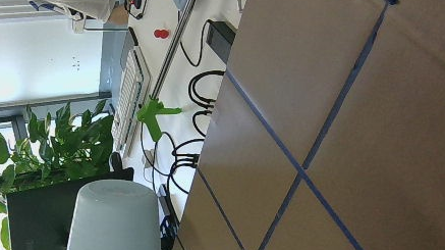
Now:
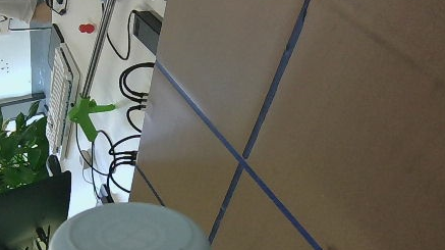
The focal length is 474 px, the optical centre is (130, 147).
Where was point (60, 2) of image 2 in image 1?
[138, 7]
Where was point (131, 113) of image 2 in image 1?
[197, 118]
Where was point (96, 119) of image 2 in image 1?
[161, 121]
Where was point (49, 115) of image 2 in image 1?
[116, 114]
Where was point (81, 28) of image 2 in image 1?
[156, 33]
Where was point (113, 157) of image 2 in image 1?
[175, 158]
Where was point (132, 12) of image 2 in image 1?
[207, 22]
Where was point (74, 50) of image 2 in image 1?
[147, 53]
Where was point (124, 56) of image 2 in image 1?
[195, 63]
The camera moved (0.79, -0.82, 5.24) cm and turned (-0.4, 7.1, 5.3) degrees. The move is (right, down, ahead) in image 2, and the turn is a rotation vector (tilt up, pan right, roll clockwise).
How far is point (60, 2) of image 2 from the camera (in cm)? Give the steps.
Same point in image 1: (138, 7)
Lens distortion: small
With the camera's turn undone = (138, 7) rotated by (0.4, -7.1, -5.3) degrees = (66, 5)
Disparity in x = 66 - 60 = 6 px, too small to triangulate
Depth ≈ 129.0 cm
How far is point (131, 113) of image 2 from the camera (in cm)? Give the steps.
Same point in image 1: (197, 118)
Lens distortion: small
With the camera's turn undone = (197, 118) rotated by (0.4, -7.1, -5.3) degrees = (135, 112)
Disparity in x = 135 - 131 = 4 px, too small to triangulate
Depth ≈ 100.2 cm
